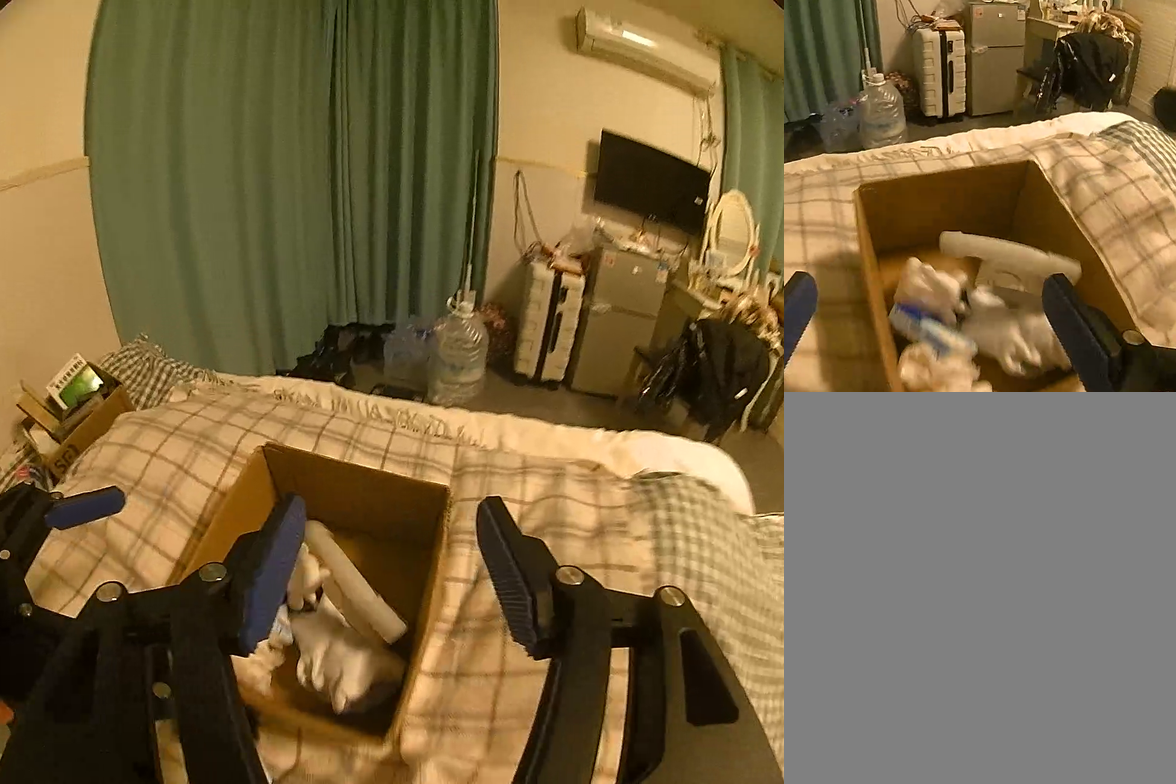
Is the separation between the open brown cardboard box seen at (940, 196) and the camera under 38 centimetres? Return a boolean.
true
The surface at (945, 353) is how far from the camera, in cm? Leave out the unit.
21.2
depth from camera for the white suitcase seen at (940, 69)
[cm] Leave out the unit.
169.9
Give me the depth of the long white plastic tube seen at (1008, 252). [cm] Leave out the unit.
25.1
